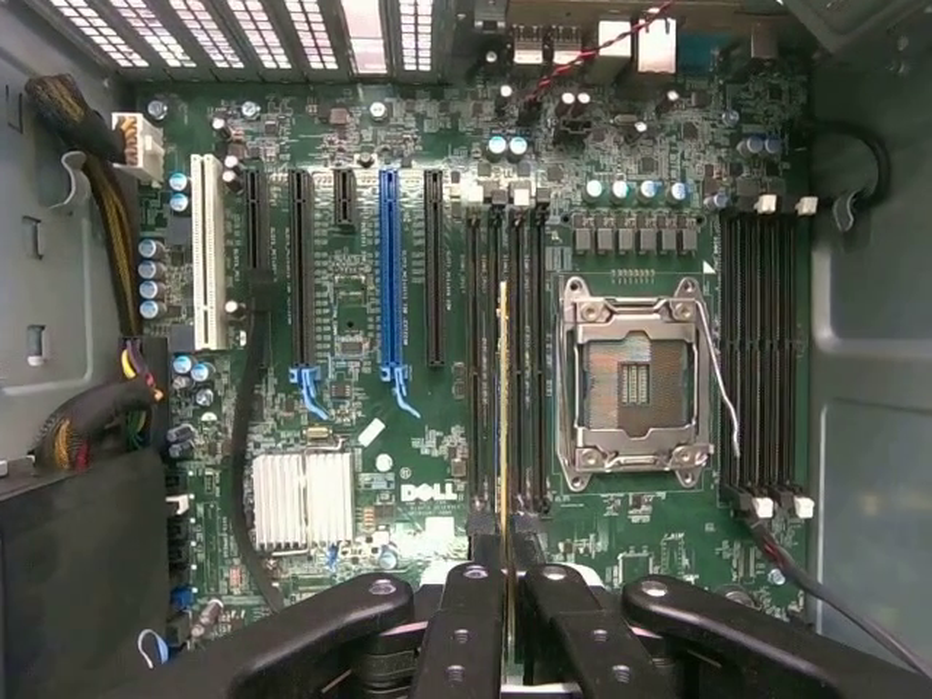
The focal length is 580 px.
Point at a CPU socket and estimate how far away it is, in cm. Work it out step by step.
Position in the image: (632, 356)
Opposite edges: (632, 297), (636, 471)
Apparent span = √((636 - 632)² + (471 - 297)²) = 174 px
Actual span ≈ 8.3 cm
Depth = focal length × actual span / apparent span = 580 × 8.3 / 174 = 27.7 cm
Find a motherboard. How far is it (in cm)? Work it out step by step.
Position in the image: (425, 360)
Opposite edges: (173, 358), (805, 340)
Apparent span = √((805 - 173)² + (358 - 340)²) = 632 px
Actual span ≈ 30.2 cm
Depth = focal length × actual span / apparent span = 580 × 30.2 / 632 = 27.7 cm
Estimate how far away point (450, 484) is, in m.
0.274
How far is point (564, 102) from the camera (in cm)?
26.1
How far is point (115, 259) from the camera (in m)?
0.249
